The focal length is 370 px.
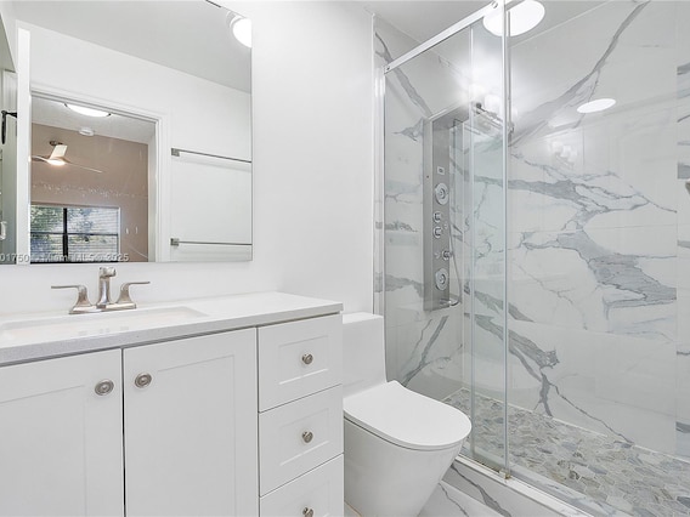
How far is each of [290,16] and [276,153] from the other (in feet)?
2.14

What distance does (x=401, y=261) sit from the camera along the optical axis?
6.82 ft

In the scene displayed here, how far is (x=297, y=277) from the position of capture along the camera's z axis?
5.53ft

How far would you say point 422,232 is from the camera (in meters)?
2.09

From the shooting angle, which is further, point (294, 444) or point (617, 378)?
point (617, 378)

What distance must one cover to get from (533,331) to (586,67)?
1570 millimetres

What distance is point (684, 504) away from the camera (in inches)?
56.2

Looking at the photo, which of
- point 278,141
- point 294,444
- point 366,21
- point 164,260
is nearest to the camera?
point 294,444

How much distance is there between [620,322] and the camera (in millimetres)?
1928

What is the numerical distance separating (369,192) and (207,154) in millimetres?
895

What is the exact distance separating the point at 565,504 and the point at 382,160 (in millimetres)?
1770

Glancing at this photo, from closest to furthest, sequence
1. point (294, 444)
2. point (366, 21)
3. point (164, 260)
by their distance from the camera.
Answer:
point (294, 444) → point (164, 260) → point (366, 21)

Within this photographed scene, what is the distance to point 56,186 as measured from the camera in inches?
45.7

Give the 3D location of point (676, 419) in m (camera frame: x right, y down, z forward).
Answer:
(1.61, 0.78, 1.70)

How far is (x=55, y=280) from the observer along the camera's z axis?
1150 mm

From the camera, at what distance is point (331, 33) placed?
1.85 meters

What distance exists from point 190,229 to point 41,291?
47 cm

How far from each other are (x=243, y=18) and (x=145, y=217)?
910 mm

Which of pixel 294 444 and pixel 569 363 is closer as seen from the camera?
pixel 294 444

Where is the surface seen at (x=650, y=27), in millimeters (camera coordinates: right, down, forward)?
(1542, -1167, 1770)

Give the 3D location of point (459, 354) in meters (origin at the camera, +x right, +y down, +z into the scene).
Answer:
(0.63, 0.53, 1.97)

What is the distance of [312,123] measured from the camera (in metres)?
1.76

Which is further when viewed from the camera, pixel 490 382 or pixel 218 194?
pixel 490 382
